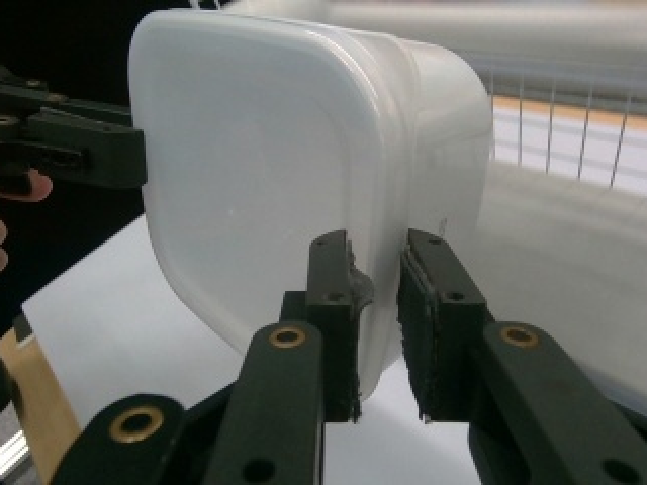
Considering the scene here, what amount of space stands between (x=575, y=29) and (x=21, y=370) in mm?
534

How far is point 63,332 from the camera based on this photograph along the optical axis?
1.441ft

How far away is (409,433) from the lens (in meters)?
0.271

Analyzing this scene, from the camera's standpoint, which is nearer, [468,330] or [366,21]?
[468,330]

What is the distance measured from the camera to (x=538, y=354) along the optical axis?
6.4 cm

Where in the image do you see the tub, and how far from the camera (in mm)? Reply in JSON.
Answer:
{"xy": [273, 190], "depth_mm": 145}

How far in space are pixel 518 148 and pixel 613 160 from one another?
80 millimetres

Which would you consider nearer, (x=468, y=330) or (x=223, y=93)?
(x=468, y=330)

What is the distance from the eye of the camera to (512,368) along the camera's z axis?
6.1 cm

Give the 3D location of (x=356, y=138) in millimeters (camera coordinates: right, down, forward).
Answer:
(8, -23, 98)

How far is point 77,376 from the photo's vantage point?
0.391m

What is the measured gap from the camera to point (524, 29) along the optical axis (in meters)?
0.160

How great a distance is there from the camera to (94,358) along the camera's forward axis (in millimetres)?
400

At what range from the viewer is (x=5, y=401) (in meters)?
0.401

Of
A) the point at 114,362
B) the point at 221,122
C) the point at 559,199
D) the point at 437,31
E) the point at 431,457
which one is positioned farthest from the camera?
the point at 114,362

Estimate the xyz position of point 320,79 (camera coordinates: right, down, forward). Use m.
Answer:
(-0.001, -0.037, 0.100)

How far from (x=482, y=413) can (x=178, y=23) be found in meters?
0.147

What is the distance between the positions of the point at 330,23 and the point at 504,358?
0.219 m
